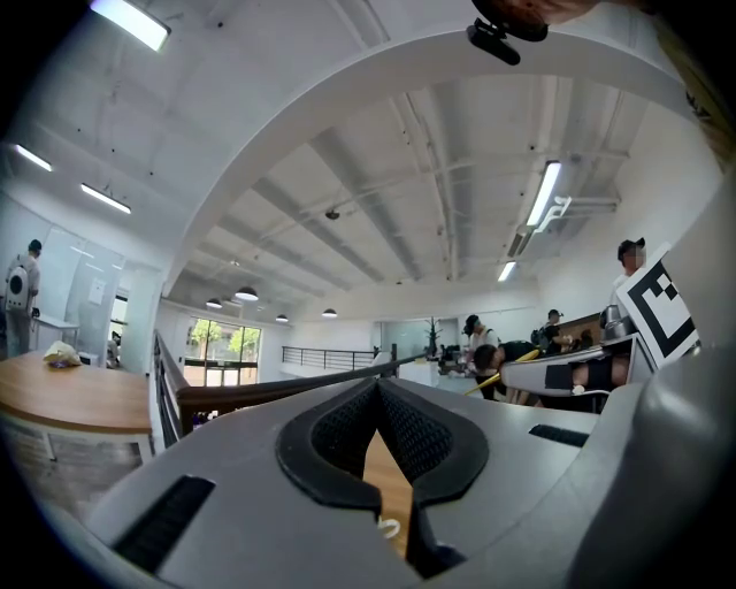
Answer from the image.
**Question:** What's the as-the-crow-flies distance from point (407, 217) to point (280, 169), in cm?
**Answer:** about 212.7 centimetres

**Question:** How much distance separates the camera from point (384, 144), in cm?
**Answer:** about 166.1 centimetres

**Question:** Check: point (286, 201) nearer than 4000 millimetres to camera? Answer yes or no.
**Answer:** yes

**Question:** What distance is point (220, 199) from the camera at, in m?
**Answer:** about 0.912 metres

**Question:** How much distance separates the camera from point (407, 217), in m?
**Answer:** about 2.849 metres

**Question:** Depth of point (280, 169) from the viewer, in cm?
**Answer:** about 189.9 centimetres

